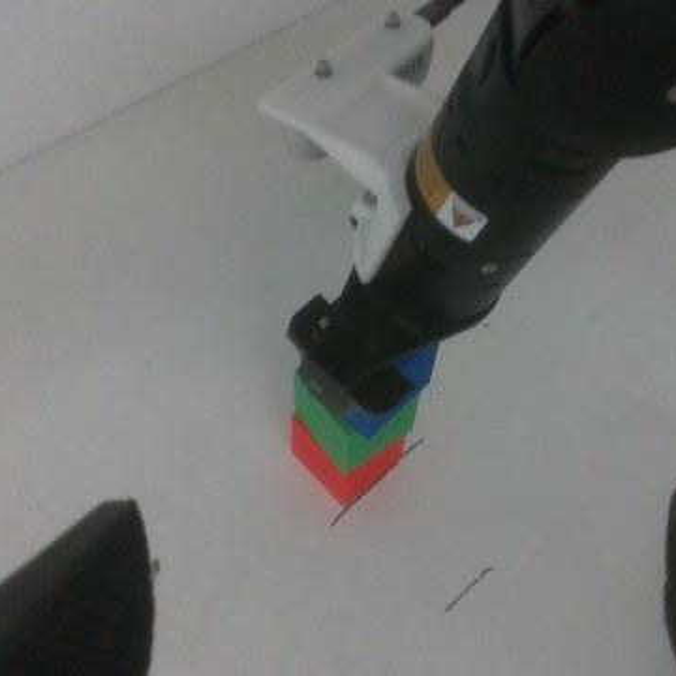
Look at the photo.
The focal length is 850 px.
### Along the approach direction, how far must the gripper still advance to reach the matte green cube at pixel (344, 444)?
The matte green cube at pixel (344, 444) is 0.300 m ahead.

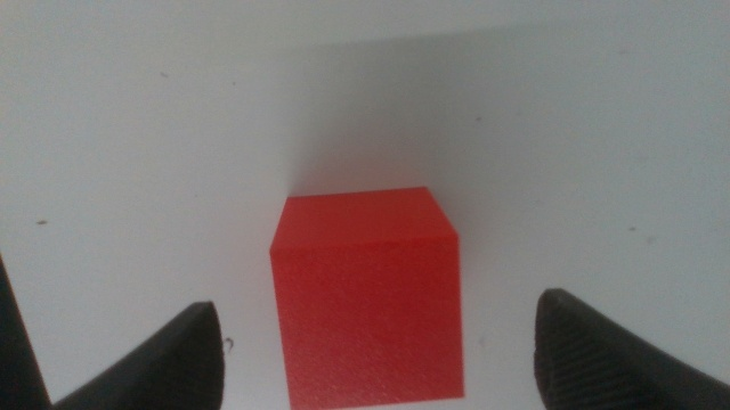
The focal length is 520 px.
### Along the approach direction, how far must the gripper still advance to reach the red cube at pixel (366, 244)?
The red cube at pixel (366, 244) is 0.012 m ahead.

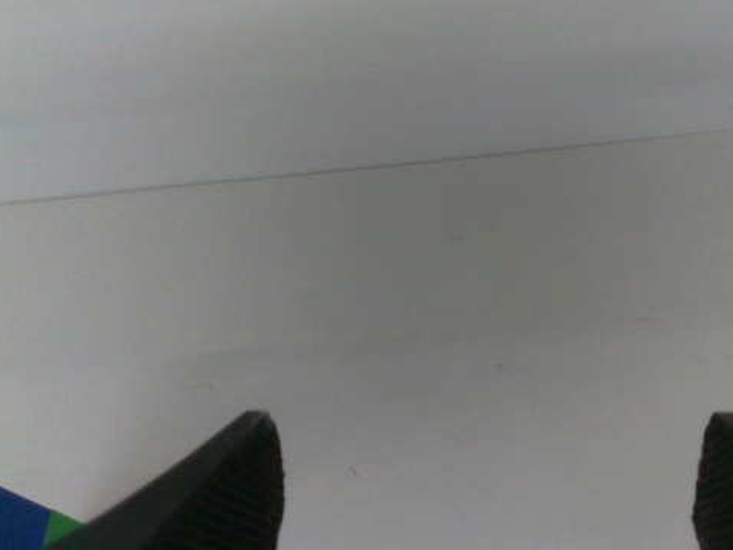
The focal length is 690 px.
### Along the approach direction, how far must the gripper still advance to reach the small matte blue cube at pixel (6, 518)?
The small matte blue cube at pixel (6, 518) is 0.200 m ahead.

